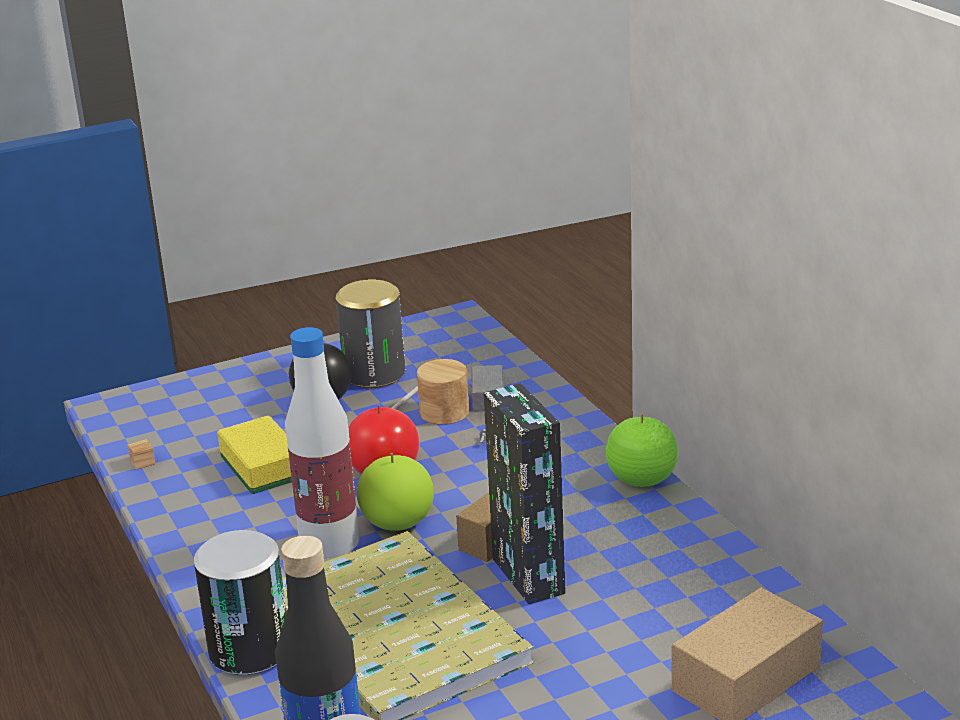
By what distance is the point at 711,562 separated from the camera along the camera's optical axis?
1.56 metres

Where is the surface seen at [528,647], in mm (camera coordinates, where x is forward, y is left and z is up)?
(1428, -43, -253)

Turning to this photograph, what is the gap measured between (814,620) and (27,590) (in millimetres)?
1887

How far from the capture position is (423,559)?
5.108 feet

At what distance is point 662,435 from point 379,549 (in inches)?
12.34

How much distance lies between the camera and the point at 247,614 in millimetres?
1409

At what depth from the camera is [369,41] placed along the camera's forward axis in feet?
12.71

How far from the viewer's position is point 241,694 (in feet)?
4.66

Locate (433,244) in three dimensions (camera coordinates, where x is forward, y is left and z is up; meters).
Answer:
(4.165, 0.119, 0.296)

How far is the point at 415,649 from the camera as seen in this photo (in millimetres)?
1433

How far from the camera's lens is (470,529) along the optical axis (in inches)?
61.98

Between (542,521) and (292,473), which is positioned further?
(292,473)

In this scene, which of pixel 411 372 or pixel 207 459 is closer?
pixel 207 459

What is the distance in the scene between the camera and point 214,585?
1.40 meters

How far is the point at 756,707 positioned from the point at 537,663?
0.646ft

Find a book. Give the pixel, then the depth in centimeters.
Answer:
[416, 629], 145.9 centimeters

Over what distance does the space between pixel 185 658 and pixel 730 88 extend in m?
1.40

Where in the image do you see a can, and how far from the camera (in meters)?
(371, 332), 1.871 meters

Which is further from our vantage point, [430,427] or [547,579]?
[430,427]
